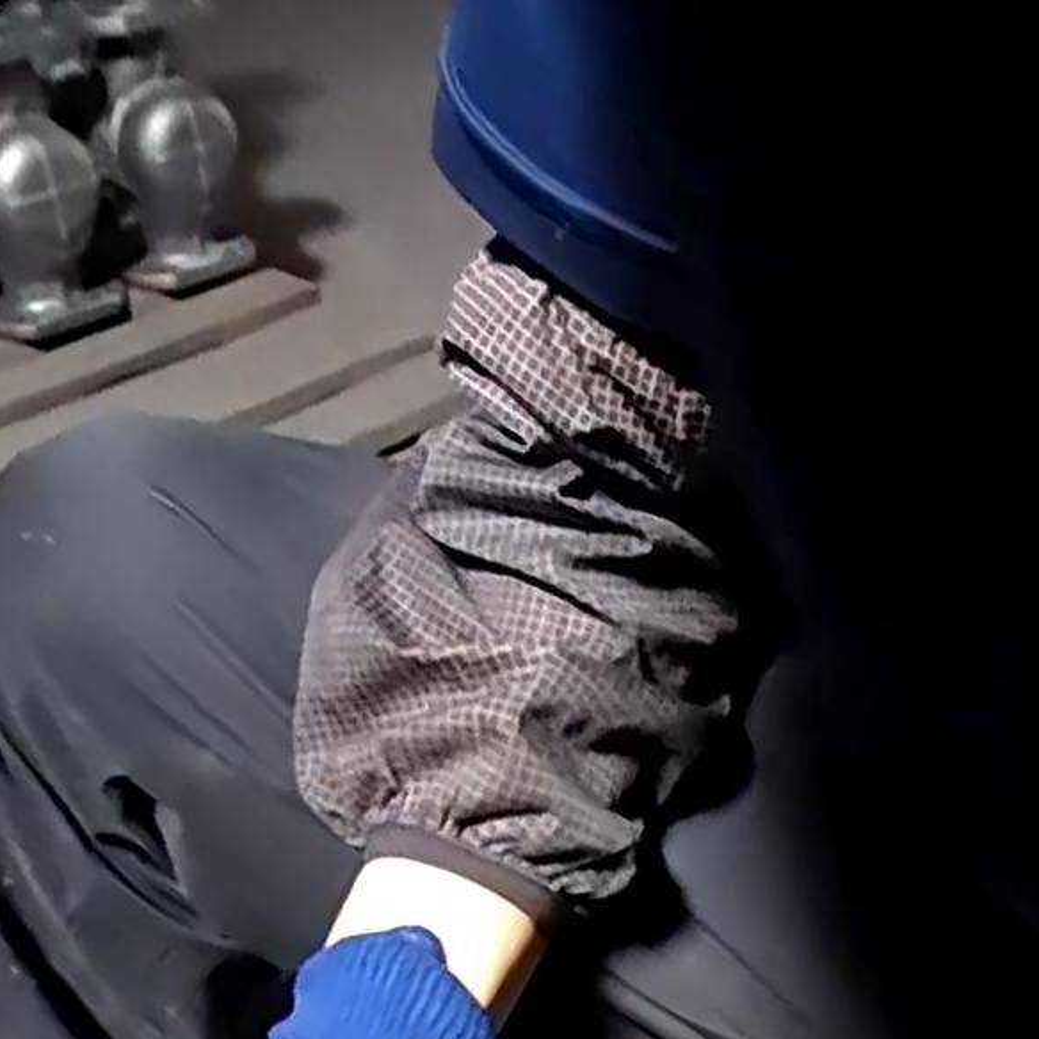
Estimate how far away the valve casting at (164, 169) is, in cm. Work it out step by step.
Edge pixels: (148, 76), (201, 286)
Actual size: about 21.8 cm
Size in pixels = sqrt((201 - 148)^2 + (286 - 76)^2) = 217 px
Focal length: about 1270 px
Depth = focal length * actual size / size in pixels = 1270 * 21.8 / 217 = 127.6 cm
